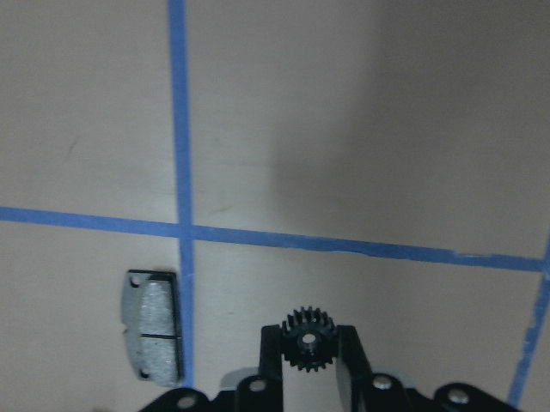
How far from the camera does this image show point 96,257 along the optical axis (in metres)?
0.27

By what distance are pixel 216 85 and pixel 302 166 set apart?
0.233 feet

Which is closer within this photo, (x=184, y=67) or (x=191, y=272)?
(x=184, y=67)

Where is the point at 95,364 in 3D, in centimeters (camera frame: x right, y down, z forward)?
(-13.6, 11.8, 29.8)

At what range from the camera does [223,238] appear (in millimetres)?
265

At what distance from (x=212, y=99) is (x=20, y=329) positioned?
0.22 m

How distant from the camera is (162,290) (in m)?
0.27

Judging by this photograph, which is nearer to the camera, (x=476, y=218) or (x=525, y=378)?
(x=476, y=218)

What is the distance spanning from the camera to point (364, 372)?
0.12 meters

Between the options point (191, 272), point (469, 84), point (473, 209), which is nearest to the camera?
point (469, 84)

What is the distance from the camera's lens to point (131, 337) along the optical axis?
285 millimetres

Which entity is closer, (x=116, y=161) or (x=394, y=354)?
(x=116, y=161)

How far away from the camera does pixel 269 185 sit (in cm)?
25.4

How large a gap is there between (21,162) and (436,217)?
0.883 ft

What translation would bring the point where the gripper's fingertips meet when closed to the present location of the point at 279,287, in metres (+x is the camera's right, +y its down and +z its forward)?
(-0.011, -0.003, 0.114)

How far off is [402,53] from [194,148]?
13.5cm

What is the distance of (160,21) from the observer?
0.23 meters

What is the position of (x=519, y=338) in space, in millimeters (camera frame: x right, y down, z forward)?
(170, 92, 278)

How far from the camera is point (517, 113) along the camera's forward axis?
235mm

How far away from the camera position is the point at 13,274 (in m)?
0.28

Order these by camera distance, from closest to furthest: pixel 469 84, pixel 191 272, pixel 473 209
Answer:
pixel 469 84, pixel 473 209, pixel 191 272

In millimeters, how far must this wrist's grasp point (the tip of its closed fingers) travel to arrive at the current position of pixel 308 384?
156

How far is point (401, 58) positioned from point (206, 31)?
0.11 meters

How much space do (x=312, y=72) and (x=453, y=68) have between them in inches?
3.19

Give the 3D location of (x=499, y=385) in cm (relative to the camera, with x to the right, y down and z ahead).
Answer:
(16.3, 13.1, 29.0)

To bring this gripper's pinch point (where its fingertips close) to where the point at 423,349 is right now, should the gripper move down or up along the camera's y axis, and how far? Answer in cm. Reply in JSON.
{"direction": "down", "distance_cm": 4.4}

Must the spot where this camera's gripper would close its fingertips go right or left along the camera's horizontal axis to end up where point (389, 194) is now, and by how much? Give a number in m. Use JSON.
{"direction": "right", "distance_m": 0.059}
